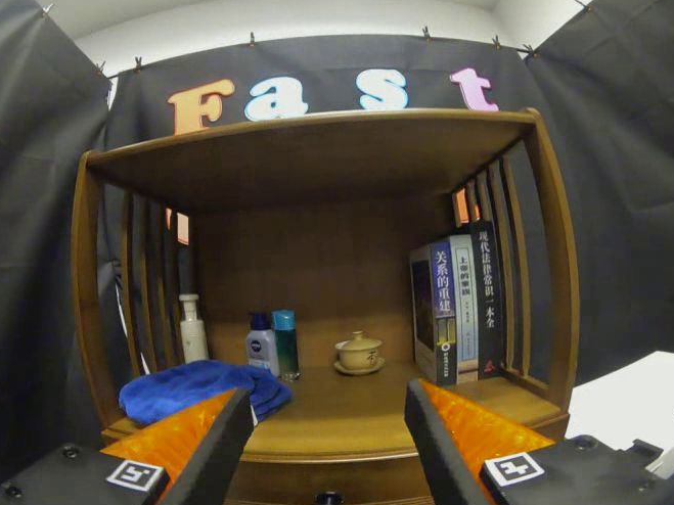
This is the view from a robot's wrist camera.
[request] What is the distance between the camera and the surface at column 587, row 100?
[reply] About 110.1 centimetres from the camera.
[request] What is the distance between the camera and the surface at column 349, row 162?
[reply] About 46.6 centimetres from the camera.
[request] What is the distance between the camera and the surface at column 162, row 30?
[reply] About 128.3 centimetres from the camera.
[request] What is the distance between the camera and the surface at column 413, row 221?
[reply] About 68.5 centimetres from the camera.
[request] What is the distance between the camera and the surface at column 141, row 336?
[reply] About 45.6 centimetres from the camera.
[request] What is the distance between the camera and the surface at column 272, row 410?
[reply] About 40.7 centimetres from the camera.
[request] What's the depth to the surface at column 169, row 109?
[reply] Depth: 121.0 centimetres.
